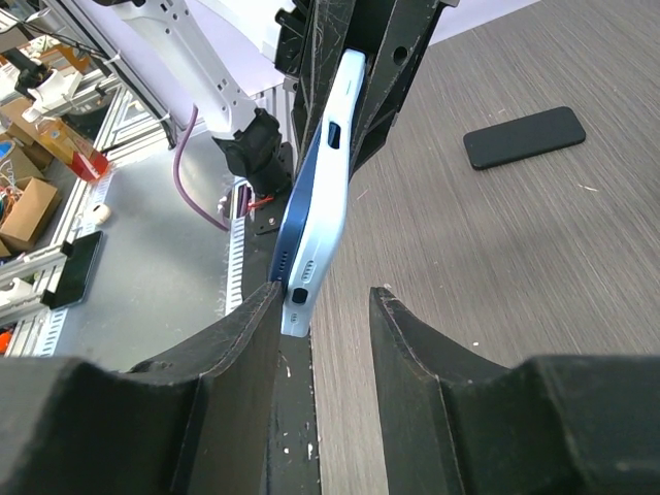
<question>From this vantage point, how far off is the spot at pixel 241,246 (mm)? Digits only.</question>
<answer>644</answer>
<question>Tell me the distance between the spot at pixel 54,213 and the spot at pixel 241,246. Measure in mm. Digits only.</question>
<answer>2568</answer>
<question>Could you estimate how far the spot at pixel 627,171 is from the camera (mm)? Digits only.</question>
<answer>476</answer>
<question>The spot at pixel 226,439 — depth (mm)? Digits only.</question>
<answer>74</answer>
